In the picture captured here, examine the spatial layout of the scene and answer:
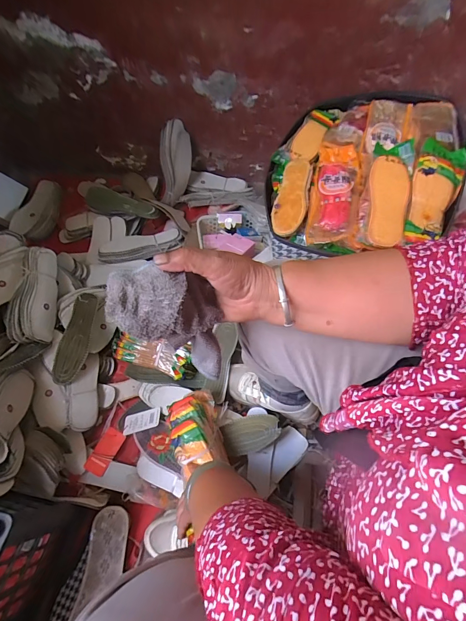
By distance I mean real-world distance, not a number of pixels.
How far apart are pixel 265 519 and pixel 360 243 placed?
0.456 metres

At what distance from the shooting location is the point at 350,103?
74.6 centimetres

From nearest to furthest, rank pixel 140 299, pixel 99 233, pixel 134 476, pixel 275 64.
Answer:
pixel 140 299
pixel 134 476
pixel 275 64
pixel 99 233

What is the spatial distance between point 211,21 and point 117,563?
46.34 inches

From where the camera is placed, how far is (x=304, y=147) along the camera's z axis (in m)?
0.706

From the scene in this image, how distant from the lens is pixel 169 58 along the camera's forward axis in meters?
0.834

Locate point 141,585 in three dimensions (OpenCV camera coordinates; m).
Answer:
(-0.081, 0.245, 0.284)

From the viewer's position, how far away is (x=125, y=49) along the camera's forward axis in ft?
2.705

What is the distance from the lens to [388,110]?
67.8cm

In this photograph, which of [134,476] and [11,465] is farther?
[134,476]

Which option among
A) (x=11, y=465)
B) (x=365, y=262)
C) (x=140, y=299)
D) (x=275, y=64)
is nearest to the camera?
(x=140, y=299)

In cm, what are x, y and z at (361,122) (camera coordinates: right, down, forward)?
(27.9, -40.8, 69.6)

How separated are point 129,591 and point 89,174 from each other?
120.9 centimetres

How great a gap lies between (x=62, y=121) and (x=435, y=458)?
48.93 inches

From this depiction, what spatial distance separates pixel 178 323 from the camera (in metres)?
0.282

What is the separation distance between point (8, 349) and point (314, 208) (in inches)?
28.29

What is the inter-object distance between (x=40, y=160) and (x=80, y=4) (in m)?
0.494

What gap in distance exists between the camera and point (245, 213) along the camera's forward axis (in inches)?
35.64

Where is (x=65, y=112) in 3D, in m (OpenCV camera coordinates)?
(-0.510, -0.603, 0.974)

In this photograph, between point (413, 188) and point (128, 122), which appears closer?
point (413, 188)

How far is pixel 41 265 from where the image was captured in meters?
0.778

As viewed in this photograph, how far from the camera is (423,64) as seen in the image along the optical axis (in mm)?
770

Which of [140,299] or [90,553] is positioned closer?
[140,299]
